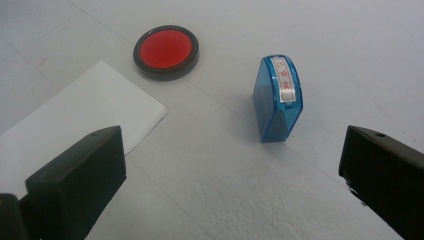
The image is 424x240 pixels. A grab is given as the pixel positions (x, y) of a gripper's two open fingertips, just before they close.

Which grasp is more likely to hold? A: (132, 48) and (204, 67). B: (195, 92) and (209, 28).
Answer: A

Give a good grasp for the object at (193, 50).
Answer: [[127, 67], [207, 43]]

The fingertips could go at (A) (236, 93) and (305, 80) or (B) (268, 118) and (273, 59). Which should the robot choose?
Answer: A

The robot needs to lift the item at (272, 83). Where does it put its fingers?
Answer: [[253, 62], [282, 150]]

